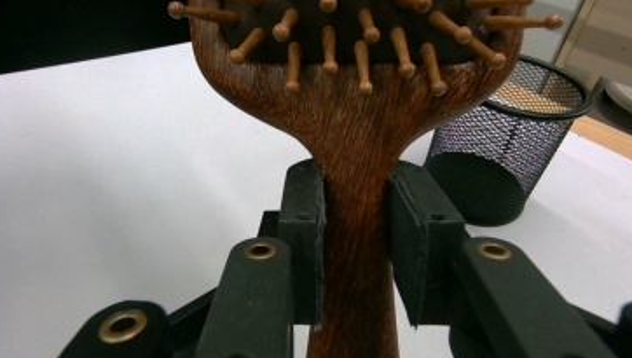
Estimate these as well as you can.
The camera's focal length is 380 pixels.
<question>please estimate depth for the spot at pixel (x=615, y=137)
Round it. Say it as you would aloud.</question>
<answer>Forty-one centimetres</answer>
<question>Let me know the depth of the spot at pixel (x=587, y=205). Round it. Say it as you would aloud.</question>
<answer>Thirty centimetres</answer>
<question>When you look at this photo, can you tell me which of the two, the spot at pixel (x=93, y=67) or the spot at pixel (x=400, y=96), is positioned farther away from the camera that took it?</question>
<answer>The spot at pixel (x=93, y=67)</answer>
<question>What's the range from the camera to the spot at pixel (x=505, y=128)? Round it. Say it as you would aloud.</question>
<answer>Twenty-two centimetres</answer>
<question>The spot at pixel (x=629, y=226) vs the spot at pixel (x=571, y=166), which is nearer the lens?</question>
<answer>The spot at pixel (x=629, y=226)</answer>
